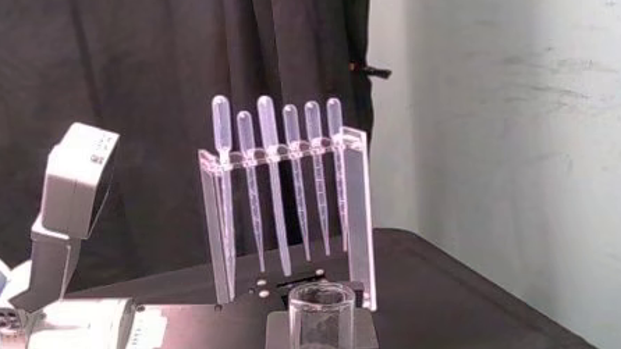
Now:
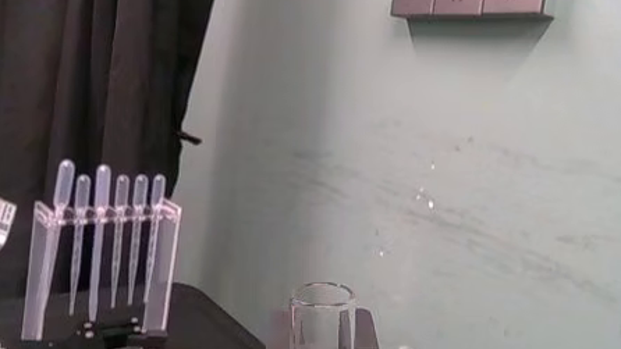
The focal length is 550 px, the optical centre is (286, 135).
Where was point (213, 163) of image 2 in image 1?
[411, 97]
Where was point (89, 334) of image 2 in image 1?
[264, 293]
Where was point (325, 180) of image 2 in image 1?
[549, 82]
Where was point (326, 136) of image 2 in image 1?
[541, 28]
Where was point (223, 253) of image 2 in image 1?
[439, 192]
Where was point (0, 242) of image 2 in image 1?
[95, 181]
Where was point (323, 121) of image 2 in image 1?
[534, 10]
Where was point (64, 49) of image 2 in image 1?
[226, 0]
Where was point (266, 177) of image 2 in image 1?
[474, 96]
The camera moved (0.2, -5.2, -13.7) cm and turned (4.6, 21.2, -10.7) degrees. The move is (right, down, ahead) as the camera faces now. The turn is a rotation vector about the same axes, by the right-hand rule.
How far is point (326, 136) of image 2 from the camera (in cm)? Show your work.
Match in image 1: (541, 28)
Lens distortion: small
Without the rotation = (541, 28) rotated by (-4.6, -21.2, 10.7) degrees = (331, 107)
Parallax in y = 107 - 136 = -29 px
Pixels from centre = 107 - 135 = -28 px
Depth = (focal length * move down - pixels from centre * move ahead) / parallax = (550 * (-5.2) - (-28) * (-13.7)) / (-29) = (-2860 - 383.6) / (-29) = -3243.6 / (-29) = 111.8 cm
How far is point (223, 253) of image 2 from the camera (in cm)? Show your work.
Match in image 1: (439, 192)
Lens distortion: small
Without the rotation = (439, 192) rotated by (-4.6, -21.2, 10.7) degrees = (216, 243)
Parallax in y = 243 - 253 = -10 px
Pixels from centre = 243 - 135 = 108 px
Depth = (focal length * move down - pixels from centre * move ahead) / parallax = (550 * (-5.2) - 108 * (-13.7)) / (-10) = (-2860 - (-1479.6)) / (-10) = -1380.4 / (-10) = 138.0 cm
